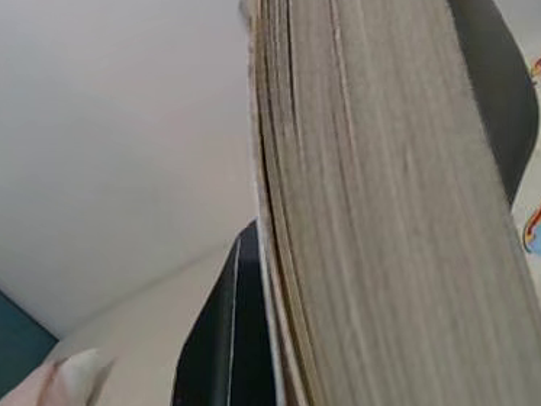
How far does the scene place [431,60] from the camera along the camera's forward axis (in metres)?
0.076

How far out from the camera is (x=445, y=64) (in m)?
0.076

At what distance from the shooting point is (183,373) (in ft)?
0.277

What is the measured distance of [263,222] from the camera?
75mm

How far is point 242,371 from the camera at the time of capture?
0.075 metres

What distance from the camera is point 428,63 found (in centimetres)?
7.6

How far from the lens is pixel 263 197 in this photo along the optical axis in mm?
76

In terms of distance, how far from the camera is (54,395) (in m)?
1.283

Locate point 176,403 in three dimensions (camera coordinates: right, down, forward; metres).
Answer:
(-0.013, 0.027, 0.082)

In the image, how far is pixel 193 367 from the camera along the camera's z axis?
0.082 metres

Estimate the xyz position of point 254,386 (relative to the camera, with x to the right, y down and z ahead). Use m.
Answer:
(-0.002, 0.022, 0.074)
